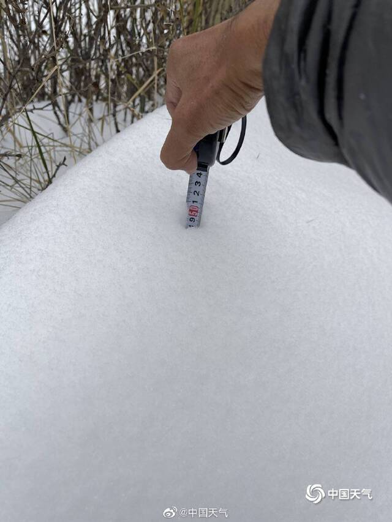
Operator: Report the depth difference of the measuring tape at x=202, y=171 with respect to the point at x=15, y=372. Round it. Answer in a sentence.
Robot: It's 12 cm deeper.
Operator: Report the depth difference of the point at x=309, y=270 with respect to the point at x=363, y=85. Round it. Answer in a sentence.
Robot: It's 34 cm deeper.
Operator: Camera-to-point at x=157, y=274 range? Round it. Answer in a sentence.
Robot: The point at x=157, y=274 sits about 82 cm away.
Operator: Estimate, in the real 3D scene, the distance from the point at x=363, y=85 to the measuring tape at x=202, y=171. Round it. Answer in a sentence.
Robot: I get 33 cm.
